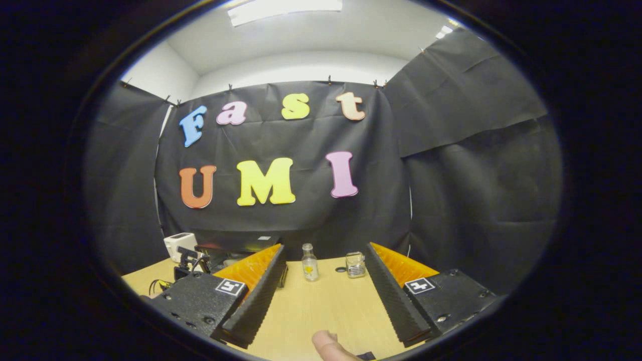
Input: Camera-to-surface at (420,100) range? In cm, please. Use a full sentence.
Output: By my estimate, the surface at (420,100) is 70.9 cm from the camera.
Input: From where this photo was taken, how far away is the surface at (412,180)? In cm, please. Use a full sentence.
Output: From the viewpoint of this photo, the surface at (412,180) is 88.1 cm away.
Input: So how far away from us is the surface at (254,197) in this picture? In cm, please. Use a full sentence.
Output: The camera is separated from the surface at (254,197) by 87.2 cm.
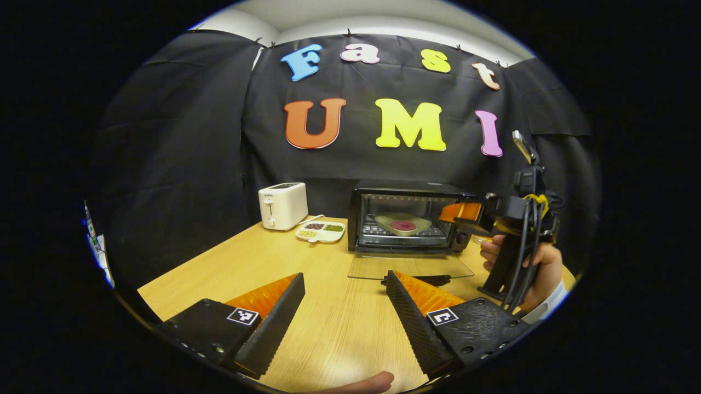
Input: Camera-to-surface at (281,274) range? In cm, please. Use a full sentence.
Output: By my estimate, the surface at (281,274) is 35.2 cm from the camera.
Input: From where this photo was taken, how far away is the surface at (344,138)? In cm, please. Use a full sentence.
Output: From the viewpoint of this photo, the surface at (344,138) is 77.3 cm away.
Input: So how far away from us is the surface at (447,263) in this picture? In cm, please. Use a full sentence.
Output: The camera is separated from the surface at (447,263) by 38.3 cm.
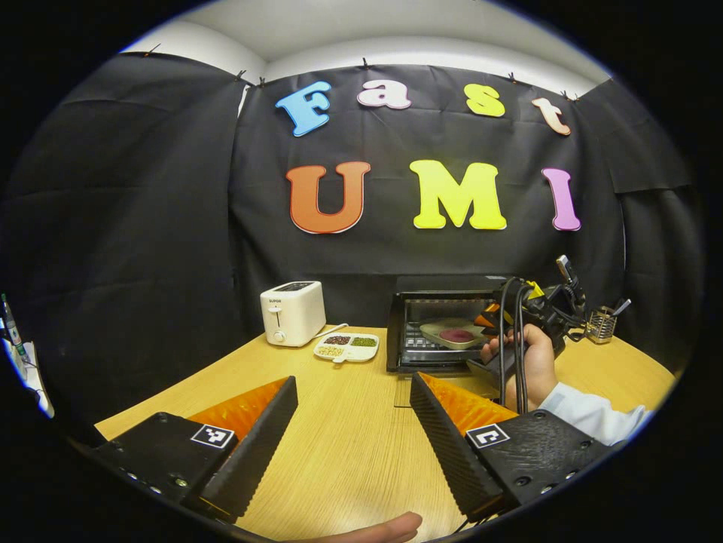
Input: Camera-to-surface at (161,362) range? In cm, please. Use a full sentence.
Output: By my estimate, the surface at (161,362) is 53.2 cm from the camera.
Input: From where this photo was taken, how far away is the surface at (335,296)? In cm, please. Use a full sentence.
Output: From the viewpoint of this photo, the surface at (335,296) is 84.6 cm away.
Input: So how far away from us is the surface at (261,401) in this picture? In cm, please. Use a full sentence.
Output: The camera is separated from the surface at (261,401) by 10.0 cm.
